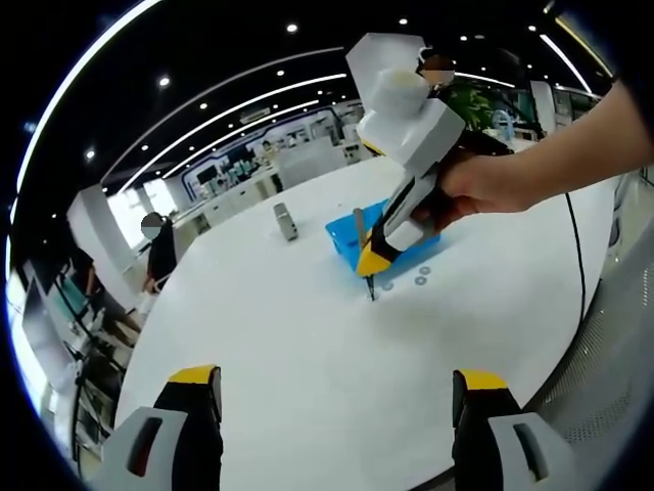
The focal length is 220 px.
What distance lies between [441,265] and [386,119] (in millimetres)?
220

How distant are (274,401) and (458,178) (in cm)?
27.7

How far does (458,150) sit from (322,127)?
17.851 ft

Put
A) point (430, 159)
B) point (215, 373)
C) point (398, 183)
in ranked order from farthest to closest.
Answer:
1. point (398, 183)
2. point (430, 159)
3. point (215, 373)

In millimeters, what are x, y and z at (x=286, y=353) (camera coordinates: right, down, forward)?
(-66, 108, 247)

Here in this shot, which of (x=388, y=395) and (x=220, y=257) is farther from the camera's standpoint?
(x=220, y=257)

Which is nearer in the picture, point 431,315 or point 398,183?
point 431,315

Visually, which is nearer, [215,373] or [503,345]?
[215,373]

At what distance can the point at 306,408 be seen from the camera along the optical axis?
0.182 m

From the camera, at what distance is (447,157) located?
14.6 cm

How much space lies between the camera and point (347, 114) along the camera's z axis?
4358 millimetres

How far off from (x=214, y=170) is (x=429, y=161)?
5.557 metres

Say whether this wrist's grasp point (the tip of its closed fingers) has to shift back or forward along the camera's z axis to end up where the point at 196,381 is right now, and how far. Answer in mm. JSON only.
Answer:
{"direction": "back", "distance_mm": 46}

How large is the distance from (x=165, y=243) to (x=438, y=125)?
190.5 cm

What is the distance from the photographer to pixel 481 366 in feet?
0.516

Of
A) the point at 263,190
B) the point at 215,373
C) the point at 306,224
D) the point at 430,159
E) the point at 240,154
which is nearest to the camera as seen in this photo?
the point at 215,373

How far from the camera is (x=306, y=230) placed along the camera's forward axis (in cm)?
52.9

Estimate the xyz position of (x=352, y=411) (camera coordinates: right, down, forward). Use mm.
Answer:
(11, 136, 169)

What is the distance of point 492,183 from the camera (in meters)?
0.128

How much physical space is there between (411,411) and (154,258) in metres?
1.936

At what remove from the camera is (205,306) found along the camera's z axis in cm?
39.5

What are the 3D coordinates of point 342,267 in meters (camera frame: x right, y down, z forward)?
(0.005, 0.002, 0.356)

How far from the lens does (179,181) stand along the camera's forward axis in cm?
446.5

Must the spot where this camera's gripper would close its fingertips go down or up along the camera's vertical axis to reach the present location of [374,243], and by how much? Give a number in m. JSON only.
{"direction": "up", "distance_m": 0.080}

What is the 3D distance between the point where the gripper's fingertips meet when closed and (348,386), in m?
0.098

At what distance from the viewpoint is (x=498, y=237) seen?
0.944 feet

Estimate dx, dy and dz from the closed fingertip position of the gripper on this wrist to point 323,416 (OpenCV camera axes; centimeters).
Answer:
(-1.9, 8.6, 5.5)
